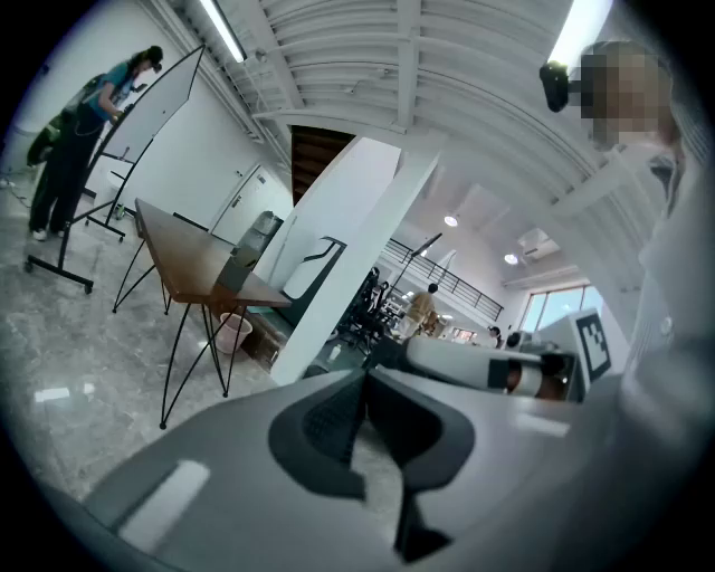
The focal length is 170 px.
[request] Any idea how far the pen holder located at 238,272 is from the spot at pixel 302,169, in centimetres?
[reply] It comes to 298.7 centimetres.
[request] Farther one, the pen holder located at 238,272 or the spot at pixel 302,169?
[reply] The spot at pixel 302,169 is the farther one.
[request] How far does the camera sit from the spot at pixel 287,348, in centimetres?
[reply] About 118.3 centimetres.
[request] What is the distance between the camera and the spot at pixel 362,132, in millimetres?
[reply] Estimated at 1571 millimetres.
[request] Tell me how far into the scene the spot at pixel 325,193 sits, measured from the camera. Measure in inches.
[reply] It's roughly 69.6 inches from the lens.
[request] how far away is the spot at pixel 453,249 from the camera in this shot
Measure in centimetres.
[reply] Looks like 651.5 centimetres.
